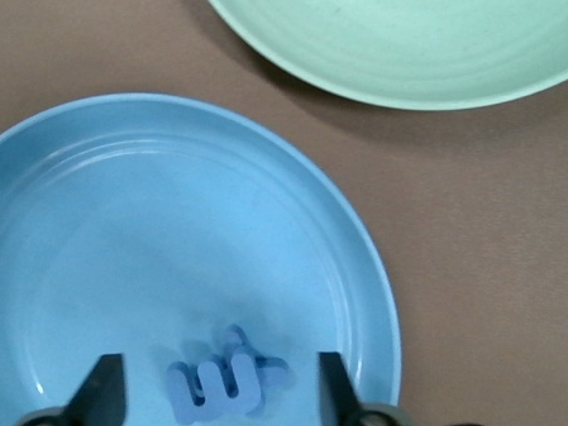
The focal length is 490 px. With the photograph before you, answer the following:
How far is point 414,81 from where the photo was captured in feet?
0.620

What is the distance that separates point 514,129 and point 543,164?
19mm

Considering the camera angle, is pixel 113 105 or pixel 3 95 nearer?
pixel 113 105

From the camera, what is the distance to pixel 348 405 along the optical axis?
0.410 feet

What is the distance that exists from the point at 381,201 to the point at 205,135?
0.078 meters

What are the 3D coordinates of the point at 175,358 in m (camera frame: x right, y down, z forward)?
(-0.048, 0.063, 0.213)

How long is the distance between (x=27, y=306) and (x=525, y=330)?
214mm

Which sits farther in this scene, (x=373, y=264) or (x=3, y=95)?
(x=3, y=95)

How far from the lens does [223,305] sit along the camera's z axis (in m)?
0.210

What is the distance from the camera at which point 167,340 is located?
0.212m

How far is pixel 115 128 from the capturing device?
0.193m

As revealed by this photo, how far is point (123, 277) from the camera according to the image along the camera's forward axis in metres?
0.211

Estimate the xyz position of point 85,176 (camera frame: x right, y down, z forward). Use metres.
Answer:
(-0.085, -0.016, 0.203)

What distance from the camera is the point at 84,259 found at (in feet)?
0.690

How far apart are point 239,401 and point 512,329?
0.117 m

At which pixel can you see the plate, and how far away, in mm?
(37, 231), 207 mm

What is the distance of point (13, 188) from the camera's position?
198 mm

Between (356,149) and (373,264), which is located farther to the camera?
(356,149)
